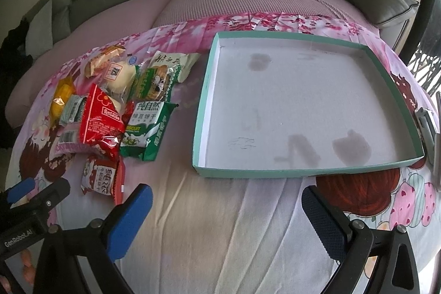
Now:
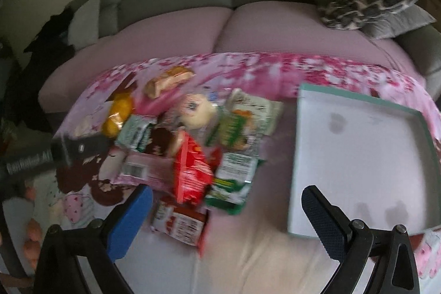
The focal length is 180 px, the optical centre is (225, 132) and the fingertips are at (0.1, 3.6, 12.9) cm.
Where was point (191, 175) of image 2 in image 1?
[97, 120]
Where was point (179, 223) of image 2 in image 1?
[98, 174]
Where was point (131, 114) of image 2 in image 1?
[71, 94]
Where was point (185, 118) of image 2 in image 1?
[109, 83]
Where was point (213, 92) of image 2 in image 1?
[133, 57]
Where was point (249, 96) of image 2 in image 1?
[168, 54]
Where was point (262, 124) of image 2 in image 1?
[175, 73]
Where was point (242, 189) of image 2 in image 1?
[150, 131]
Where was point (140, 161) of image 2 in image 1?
[72, 128]
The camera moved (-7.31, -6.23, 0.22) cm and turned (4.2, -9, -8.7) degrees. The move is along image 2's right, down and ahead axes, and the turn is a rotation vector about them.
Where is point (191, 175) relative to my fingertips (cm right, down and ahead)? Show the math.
Match in image 1: (97, 120)
Lens distortion: too large to triangulate
Estimated depth ≈ 17.1 cm
Right of the camera ≈ -3.4 cm
Down from the camera ≈ 4.1 cm
Offset = (right, down, depth) - fingertips = (-3.4, 4.1, 17.1) - (0.1, 3.6, 12.9) = (-3.5, 0.5, 4.2) cm
Between the fingers? no
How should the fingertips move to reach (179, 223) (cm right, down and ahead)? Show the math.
Match in image 1: (98, 174)
Lens distortion: too large to triangulate
Estimated depth ≈ 18.1 cm
Right of the camera ≈ -5.2 cm
Down from the camera ≈ 10.3 cm
Offset = (right, down, depth) - fingertips = (-5.2, 10.3, 18.1) - (0.1, 3.6, 12.9) = (-5.3, 6.7, 5.2) cm
Between the fingers? no
